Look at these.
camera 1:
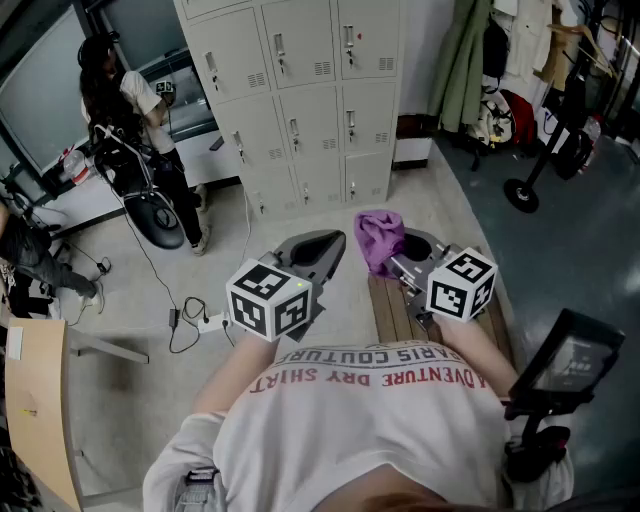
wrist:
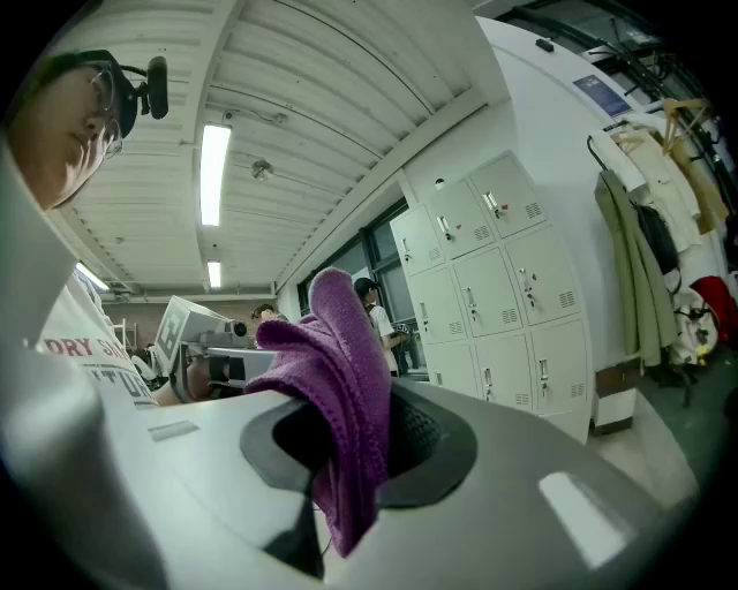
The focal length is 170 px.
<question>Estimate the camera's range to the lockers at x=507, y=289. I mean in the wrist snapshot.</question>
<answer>74.6 centimetres</answer>
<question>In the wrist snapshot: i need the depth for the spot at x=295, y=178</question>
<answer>173.7 centimetres</answer>
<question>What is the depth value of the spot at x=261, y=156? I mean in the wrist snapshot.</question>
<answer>131.2 centimetres</answer>
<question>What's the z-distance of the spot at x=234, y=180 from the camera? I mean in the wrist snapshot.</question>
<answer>144.3 centimetres</answer>
